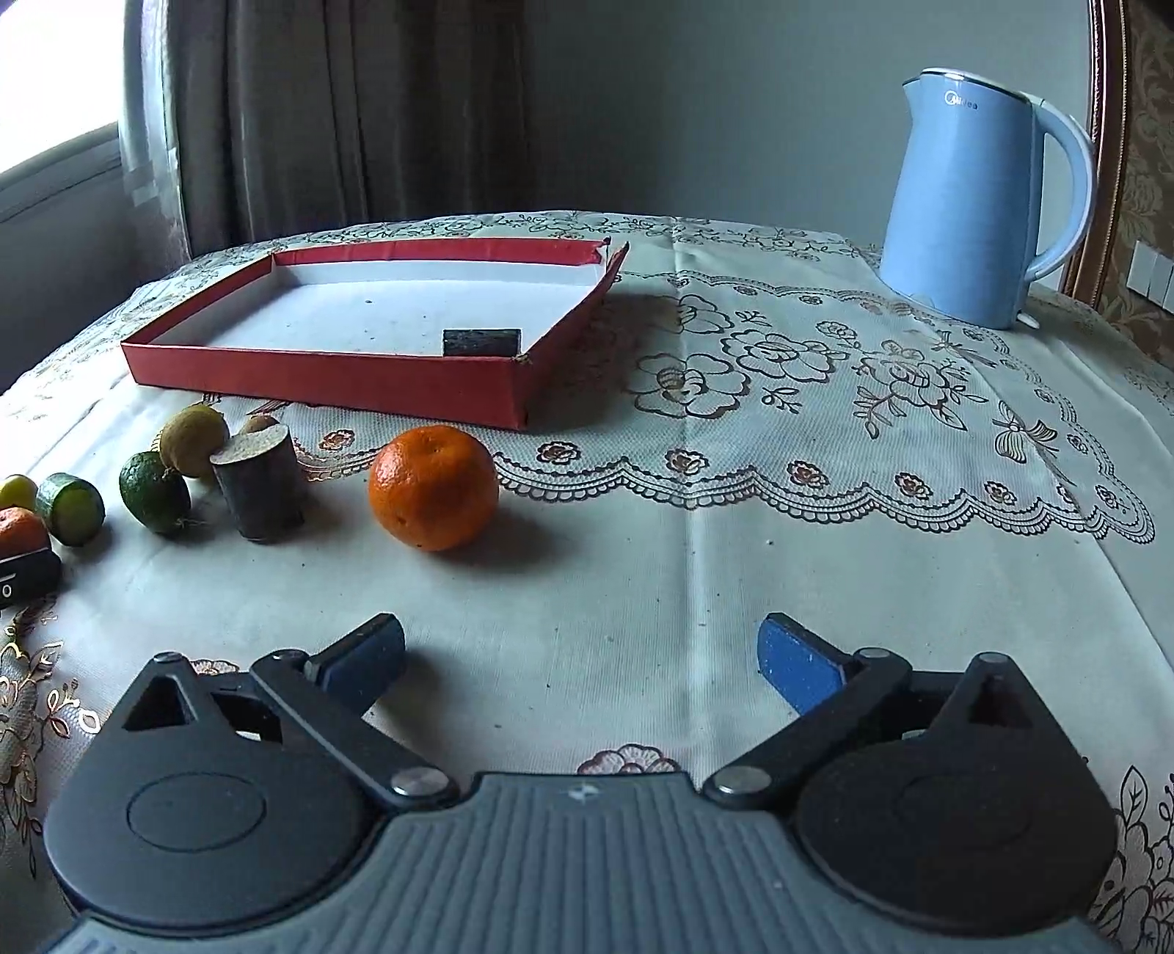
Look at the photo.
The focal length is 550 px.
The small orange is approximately 4.2 cm in width.
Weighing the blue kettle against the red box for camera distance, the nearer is the red box.
